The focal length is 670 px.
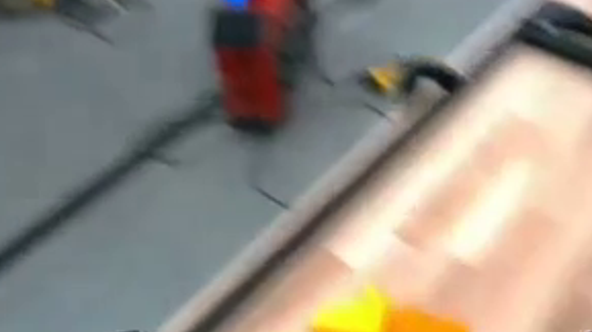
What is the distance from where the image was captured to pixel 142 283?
66.61 inches

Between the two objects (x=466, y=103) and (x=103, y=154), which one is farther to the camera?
(x=103, y=154)

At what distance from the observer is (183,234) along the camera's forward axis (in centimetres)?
179.2

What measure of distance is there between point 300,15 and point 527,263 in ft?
5.202

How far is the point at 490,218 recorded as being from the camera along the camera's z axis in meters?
0.655

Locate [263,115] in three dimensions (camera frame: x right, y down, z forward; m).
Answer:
(-0.095, -0.141, 1.979)

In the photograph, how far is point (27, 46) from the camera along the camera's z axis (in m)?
2.510

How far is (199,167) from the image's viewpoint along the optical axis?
1.974 meters

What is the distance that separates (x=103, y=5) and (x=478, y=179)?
2.253m

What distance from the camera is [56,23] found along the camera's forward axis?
8.532 ft

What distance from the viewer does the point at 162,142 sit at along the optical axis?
2064 millimetres

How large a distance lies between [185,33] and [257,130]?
24.18 inches

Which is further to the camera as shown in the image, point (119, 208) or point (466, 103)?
point (119, 208)

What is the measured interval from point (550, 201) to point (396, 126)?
0.607 ft

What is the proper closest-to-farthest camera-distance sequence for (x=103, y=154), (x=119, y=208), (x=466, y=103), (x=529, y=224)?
1. (x=529, y=224)
2. (x=466, y=103)
3. (x=119, y=208)
4. (x=103, y=154)

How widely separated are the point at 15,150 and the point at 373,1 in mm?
1345

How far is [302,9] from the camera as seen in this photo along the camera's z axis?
6.831 ft

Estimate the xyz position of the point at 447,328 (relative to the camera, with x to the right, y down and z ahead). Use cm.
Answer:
(12.6, 13.6, 53.9)

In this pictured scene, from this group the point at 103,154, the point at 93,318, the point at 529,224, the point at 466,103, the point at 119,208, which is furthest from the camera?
the point at 103,154

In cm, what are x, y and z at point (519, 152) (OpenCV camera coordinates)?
(24.0, -1.3, 71.5)

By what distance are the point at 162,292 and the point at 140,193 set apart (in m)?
0.370

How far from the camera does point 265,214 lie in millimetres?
1815

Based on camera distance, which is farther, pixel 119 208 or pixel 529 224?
pixel 119 208
